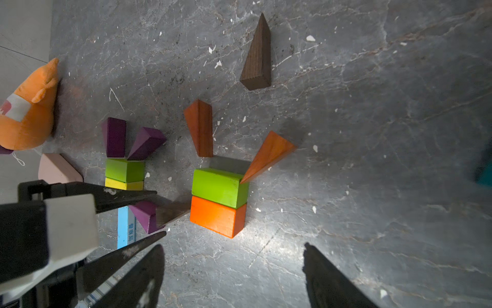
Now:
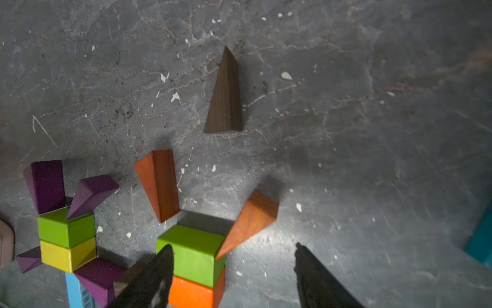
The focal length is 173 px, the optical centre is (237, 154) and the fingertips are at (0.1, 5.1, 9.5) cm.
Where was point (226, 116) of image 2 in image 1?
[258, 65]
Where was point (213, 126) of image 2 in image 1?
[247, 74]
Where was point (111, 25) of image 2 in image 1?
[176, 15]
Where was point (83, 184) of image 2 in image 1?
[143, 129]
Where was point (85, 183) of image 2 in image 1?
[144, 129]
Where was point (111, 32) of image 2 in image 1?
[175, 20]
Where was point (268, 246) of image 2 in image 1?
[286, 185]
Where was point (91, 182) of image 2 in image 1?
[148, 129]
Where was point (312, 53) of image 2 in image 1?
[333, 18]
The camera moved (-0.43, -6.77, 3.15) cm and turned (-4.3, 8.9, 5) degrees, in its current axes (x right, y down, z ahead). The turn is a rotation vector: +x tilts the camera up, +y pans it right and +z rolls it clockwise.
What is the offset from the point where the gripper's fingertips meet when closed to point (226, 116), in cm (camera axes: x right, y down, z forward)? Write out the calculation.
Same point in image 1: (258, 65)
Lens distortion: small, but non-square pixels can throw off triangulation
Depth by eye ≈ 13.5 cm
Right of the camera ≈ -0.8 cm
Down from the camera ≈ -2.7 cm
Offset = (right, down, depth) - fingertips = (-0.8, -2.7, 13.5) - (0.1, 5.1, 9.5) = (-0.9, -7.8, 4.0) cm
Would the fingertips close on that exact spot? no
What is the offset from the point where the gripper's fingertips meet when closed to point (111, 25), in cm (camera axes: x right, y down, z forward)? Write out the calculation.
Same point in image 1: (176, 15)
Lens distortion: small, but non-square pixels can throw off triangulation
Depth by eye ≈ 20.2 cm
Right of the camera ≈ -14.7 cm
Down from the camera ≈ -14.1 cm
Offset = (right, down, depth) - fingertips = (-14.7, -14.1, 20.2) - (0.1, 5.1, 9.5) = (-14.8, -19.2, 10.7) cm
Would the fingertips close on that exact spot? no
